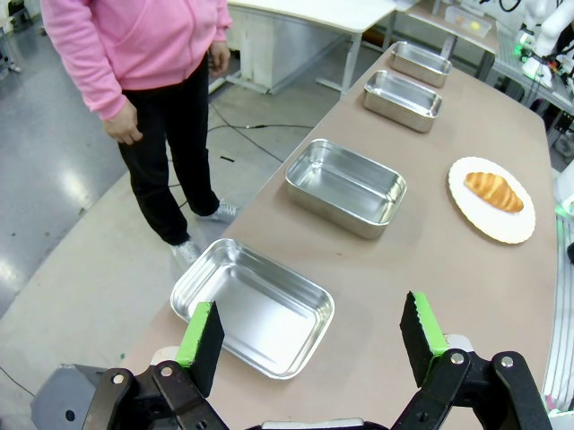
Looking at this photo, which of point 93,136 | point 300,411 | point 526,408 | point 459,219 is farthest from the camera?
point 93,136

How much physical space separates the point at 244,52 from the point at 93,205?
4.875ft

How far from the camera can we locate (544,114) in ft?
5.42

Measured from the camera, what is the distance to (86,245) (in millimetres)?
1384

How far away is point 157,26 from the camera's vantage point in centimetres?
54.4

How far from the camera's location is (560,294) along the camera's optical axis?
0.64m

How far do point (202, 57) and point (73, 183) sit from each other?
4.542 ft

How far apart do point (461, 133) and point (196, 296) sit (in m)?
0.72

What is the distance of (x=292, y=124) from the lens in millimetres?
2056

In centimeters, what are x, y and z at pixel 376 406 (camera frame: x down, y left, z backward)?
(23.0, -10.8, -37.4)

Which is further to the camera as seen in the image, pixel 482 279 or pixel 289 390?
pixel 482 279

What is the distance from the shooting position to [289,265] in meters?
0.48

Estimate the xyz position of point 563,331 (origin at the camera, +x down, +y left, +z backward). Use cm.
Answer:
(25.6, -68.8, -59.1)

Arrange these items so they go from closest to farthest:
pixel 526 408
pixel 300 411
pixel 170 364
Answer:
pixel 526 408, pixel 170 364, pixel 300 411

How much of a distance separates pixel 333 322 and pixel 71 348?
4.106ft

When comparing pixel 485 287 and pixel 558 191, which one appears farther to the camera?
pixel 558 191

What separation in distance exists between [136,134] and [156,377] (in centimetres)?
69.5

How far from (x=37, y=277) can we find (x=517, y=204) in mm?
1896

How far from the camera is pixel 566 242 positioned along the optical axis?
0.74 metres

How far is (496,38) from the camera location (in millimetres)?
1396

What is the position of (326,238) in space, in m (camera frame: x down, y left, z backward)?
(0.012, -0.052, -0.514)

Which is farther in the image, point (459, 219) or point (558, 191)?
point (558, 191)

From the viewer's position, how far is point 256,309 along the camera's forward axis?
43.9cm
